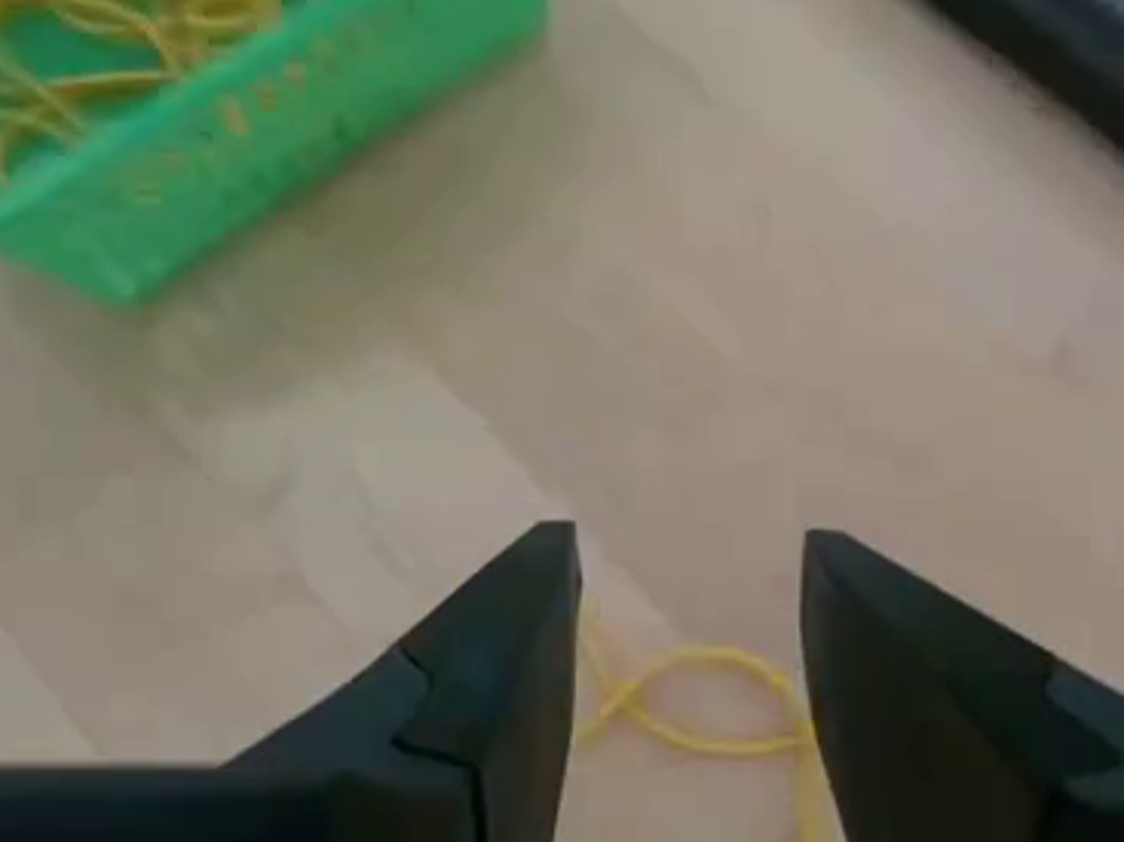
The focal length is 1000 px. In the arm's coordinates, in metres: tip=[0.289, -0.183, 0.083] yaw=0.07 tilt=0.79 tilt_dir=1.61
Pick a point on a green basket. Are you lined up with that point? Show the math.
Green basket: at (145, 22)
Where the gripper would land if lowered straight down: (644, 685)
Offset right in the picture ≈ -0.116 m
Offset up in the picture ≈ 0.146 m
Picture right, in the arm's axes = (cos(yaw), sin(yaw)) = (cos(0.07), sin(0.07)) = (0.998, 0.070)
Picture up, in the arm's axes = (-sin(yaw), cos(yaw)) = (-0.070, 0.998)
Move = offset right × picture right + offset up × picture up = -0.116 × (0.998, 0.070) + 0.146 × (-0.070, 0.998) = (-0.126, 0.138) m
New position = tip + move = (0.289, -0.183) + (-0.126, 0.138) = (0.163, -0.045) m
Length of the move = √((-0.126)² + 0.138²) = 0.187 m
Lined up (within 0.02 m)? 0.187 ≥ 0.02, so no
